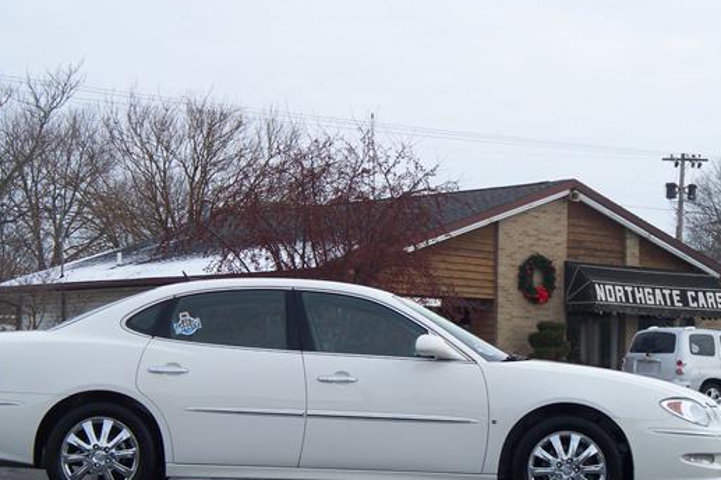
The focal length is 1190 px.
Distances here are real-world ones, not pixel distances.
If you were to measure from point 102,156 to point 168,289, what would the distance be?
37.5 meters

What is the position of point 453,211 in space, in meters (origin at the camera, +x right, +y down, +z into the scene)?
(2.20, -0.67, 28.02)

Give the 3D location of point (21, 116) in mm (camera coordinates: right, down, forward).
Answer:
(-11965, -4357, 41935)

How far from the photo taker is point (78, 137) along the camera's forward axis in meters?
44.1

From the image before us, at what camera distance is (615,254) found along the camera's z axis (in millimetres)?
30212

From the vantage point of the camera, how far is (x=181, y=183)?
1757 inches

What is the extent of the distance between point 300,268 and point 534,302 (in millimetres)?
9607

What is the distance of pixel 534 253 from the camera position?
28.3 meters

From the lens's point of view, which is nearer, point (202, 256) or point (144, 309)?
point (144, 309)

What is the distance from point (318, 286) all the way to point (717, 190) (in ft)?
166

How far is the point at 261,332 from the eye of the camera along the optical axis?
791 cm

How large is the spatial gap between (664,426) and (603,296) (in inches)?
812

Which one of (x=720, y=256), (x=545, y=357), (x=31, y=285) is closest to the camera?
(x=545, y=357)

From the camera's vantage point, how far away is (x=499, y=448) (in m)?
7.63

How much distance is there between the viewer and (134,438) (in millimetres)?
7650

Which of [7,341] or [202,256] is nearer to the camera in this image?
[7,341]

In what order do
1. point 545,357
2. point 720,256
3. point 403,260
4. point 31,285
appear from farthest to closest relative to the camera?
1. point 720,256
2. point 31,285
3. point 545,357
4. point 403,260

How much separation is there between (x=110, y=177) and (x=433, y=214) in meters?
24.7

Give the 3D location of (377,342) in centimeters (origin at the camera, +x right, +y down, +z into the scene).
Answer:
(11, 68, 786)

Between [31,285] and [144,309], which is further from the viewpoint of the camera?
[31,285]

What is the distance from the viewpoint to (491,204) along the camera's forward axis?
93.9ft

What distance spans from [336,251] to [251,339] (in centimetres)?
1208

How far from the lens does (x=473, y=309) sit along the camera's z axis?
26573 millimetres
